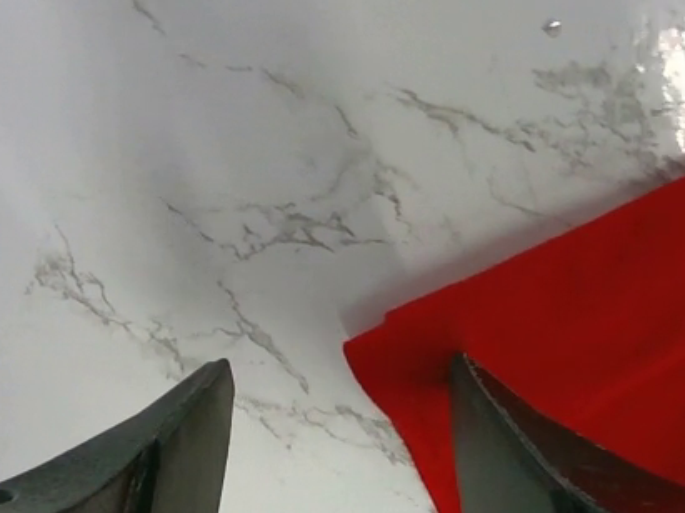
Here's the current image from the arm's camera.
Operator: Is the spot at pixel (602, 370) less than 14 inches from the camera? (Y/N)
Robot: Y
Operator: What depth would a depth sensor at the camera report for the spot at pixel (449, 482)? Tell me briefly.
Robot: The depth is 7.0 inches.
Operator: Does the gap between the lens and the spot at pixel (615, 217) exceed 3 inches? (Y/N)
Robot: Y
